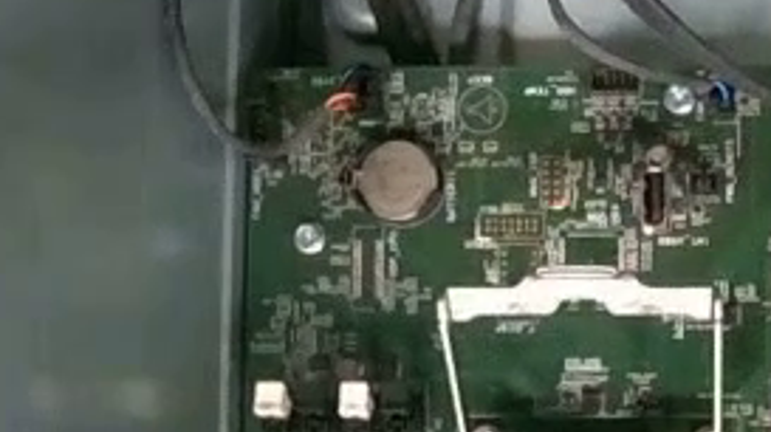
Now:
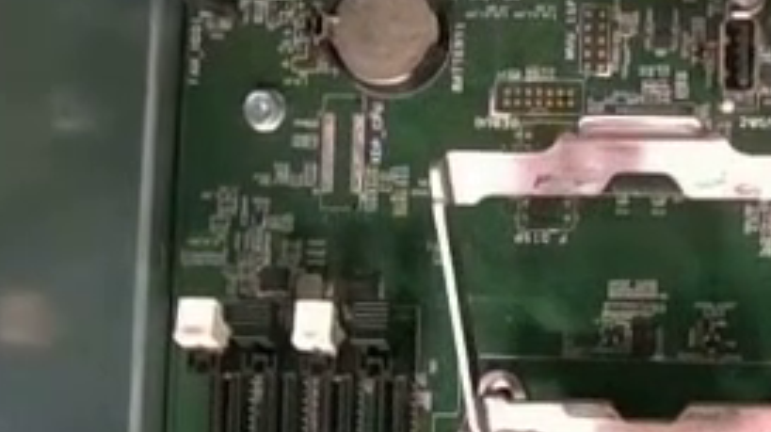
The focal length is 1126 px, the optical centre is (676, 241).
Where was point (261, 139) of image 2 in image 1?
[307, 259]
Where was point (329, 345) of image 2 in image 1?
[364, 414]
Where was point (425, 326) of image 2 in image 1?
[431, 394]
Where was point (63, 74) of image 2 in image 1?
[174, 230]
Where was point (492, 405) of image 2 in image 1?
out of view
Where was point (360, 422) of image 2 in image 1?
out of view
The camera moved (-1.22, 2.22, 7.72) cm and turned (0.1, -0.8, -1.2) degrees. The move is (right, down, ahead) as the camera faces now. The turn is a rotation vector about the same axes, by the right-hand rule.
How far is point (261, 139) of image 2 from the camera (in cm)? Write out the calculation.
Match in image 1: (307, 259)
Lens distortion: small
With the camera's turn undone = (307, 259) rotated by (-0.1, 0.8, 1.2) degrees = (324, 253)
Shift in y = 253 - 139 = 114 px
Pixels from centre = 253 - 241 = 12 px
Depth = (focal length * move down - pixels from centre * move ahead) / shift = (1126 * 2.22 - 12 * 7.72) / 114 = (2499.72 - 92.64) / 114 = 2407.08 / 114 = 21.1 cm
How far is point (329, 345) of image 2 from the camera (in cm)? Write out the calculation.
Match in image 1: (364, 414)
Lens distortion: small
With the camera's turn undone = (364, 414) rotated by (-0.1, 0.8, 1.2) degrees = (377, 409)
Shift in y = 409 - 345 = 64 px
Pixels from centre = 409 - 241 = 168 px
Depth = (focal length * move down - pixels from centre * move ahead) / shift = (1126 * 2.22 - 168 * 7.72) / 64 = (2499.72 - 1296.96) / 64 = 1202.76 / 64 = 18.8 cm
